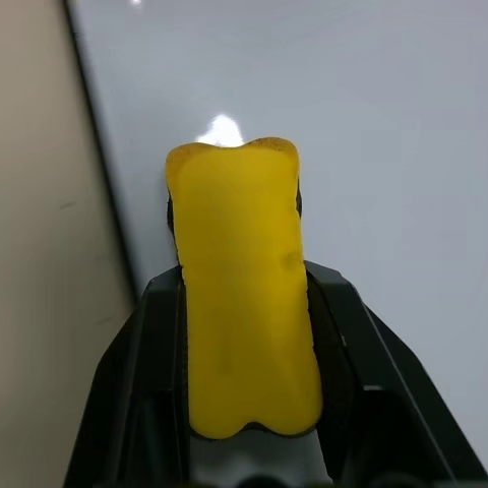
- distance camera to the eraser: 8 centimeters
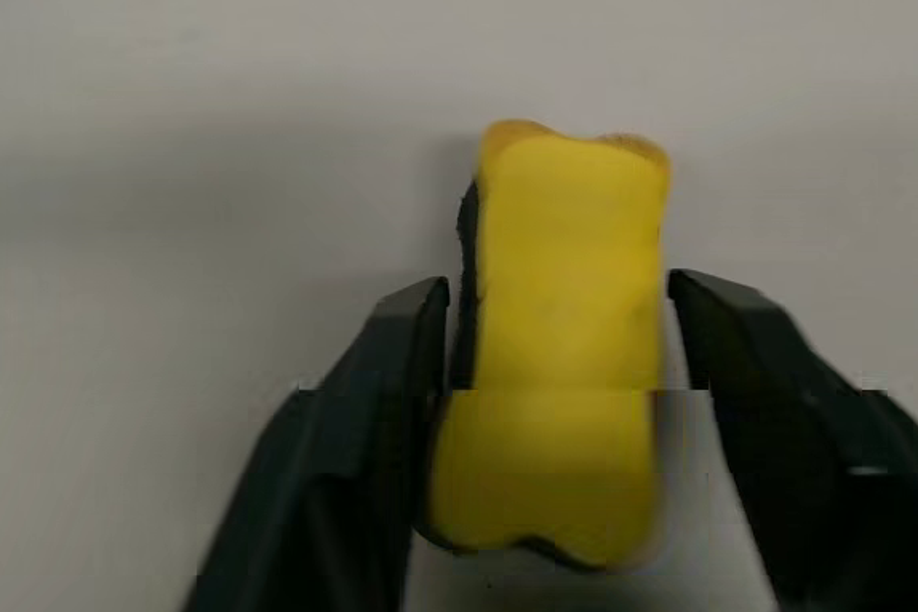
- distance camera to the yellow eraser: 9 centimeters
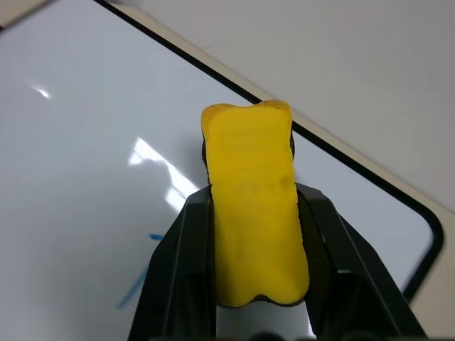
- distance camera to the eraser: 8 centimeters
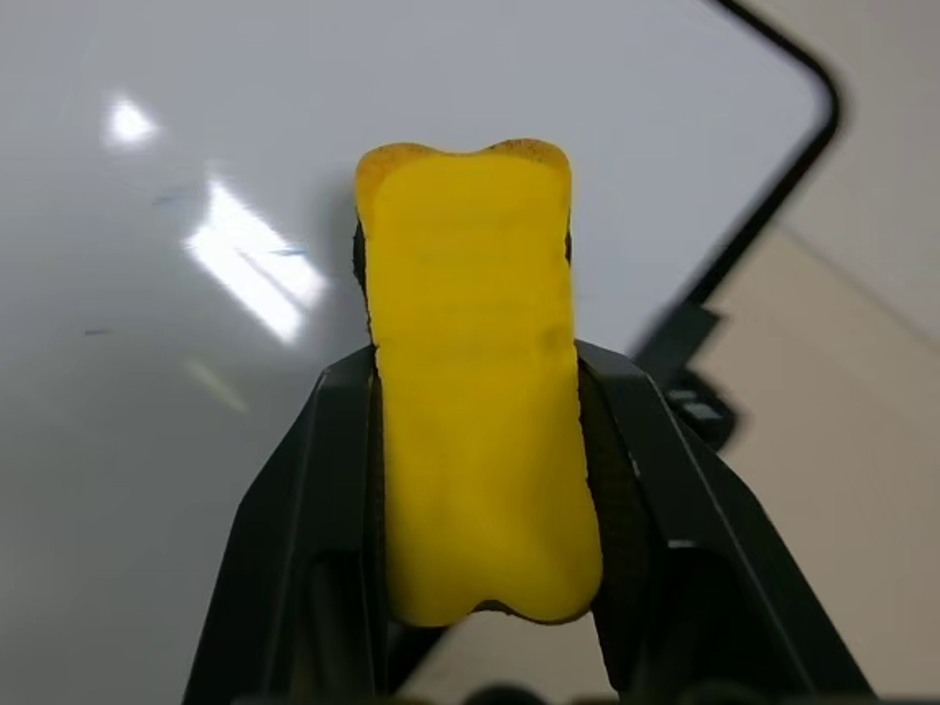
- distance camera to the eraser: 8 centimeters
